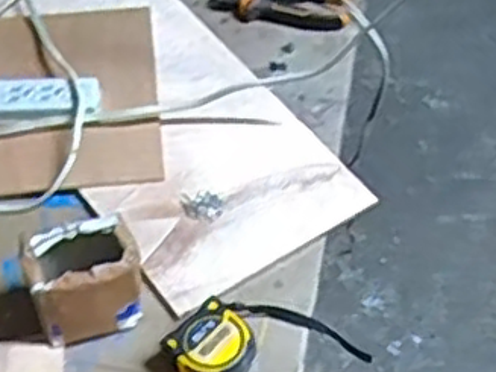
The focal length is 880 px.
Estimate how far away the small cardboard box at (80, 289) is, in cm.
74.7
